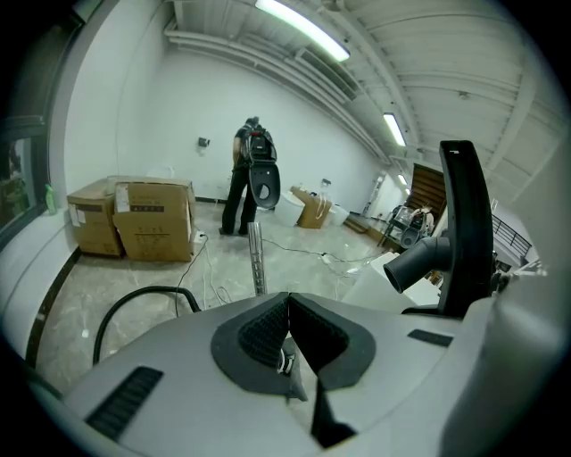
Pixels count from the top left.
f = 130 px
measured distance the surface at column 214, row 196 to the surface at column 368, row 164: 454.0 cm.
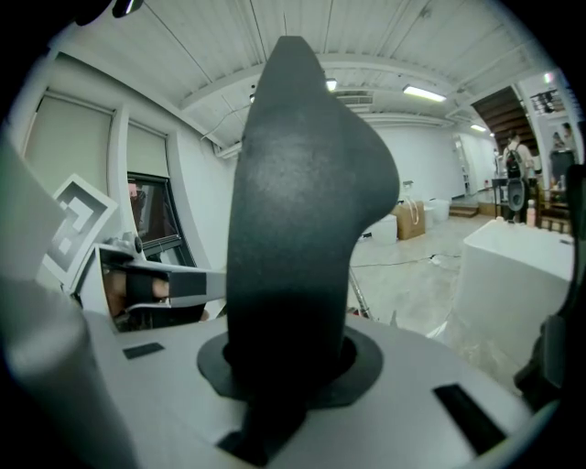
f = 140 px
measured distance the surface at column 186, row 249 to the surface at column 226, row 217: 88.5 cm.
